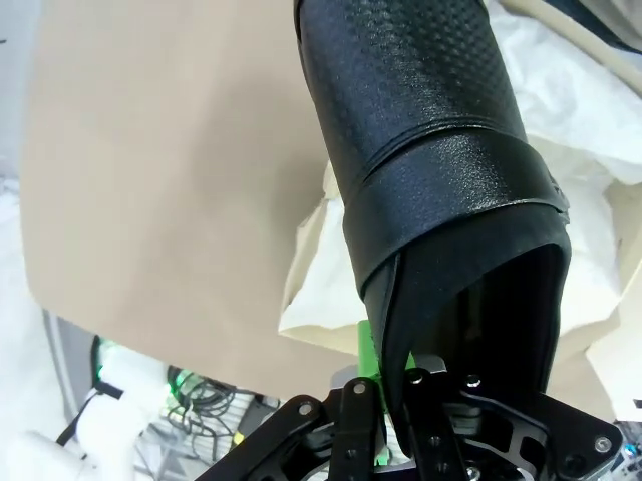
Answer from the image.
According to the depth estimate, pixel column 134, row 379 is 60.0 centimetres from the camera.
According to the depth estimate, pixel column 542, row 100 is 23.8 centimetres from the camera.
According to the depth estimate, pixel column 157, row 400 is 62.9 centimetres from the camera.
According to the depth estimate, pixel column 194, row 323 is 48.2 centimetres from the camera.
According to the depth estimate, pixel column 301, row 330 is 43.4 centimetres from the camera.
